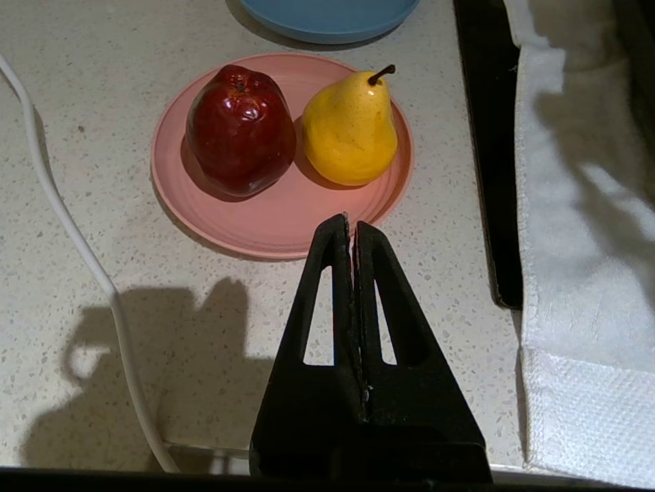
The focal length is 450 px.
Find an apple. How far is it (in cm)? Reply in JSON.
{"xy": [239, 121], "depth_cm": 27.1}
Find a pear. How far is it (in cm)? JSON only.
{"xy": [348, 128], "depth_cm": 29.1}
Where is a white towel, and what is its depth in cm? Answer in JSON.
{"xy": [630, 335], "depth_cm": 29.2}
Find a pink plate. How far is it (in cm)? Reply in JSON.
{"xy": [263, 226], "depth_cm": 32.3}
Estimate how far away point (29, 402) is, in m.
0.264
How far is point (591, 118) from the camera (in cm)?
38.3
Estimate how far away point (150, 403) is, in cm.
26.7
